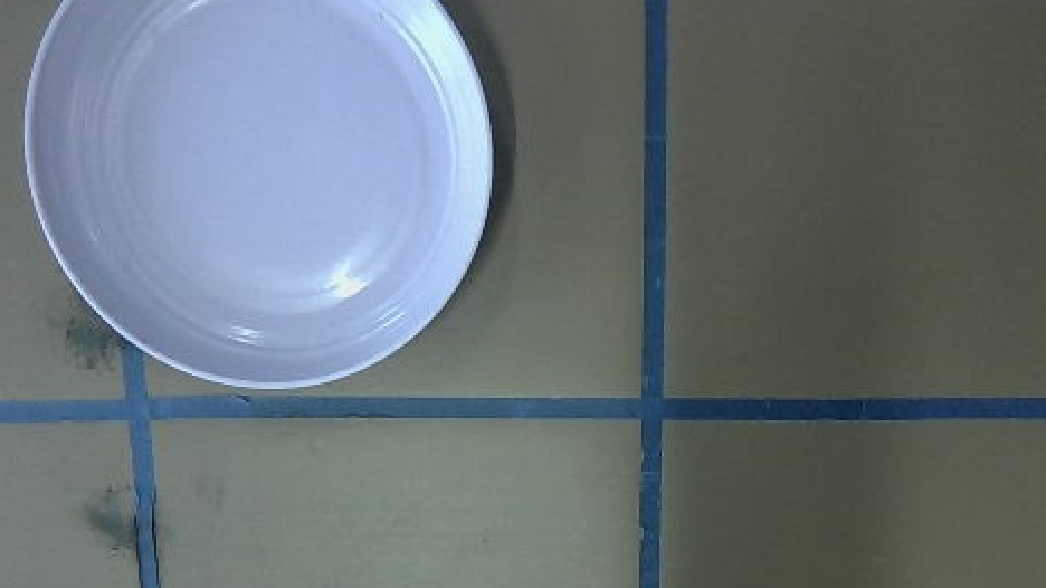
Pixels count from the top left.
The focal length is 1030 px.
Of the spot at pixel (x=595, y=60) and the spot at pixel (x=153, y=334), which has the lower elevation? the spot at pixel (x=595, y=60)
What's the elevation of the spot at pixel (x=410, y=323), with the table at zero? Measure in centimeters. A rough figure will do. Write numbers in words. two centimetres
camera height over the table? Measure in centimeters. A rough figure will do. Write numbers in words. forty-seven centimetres
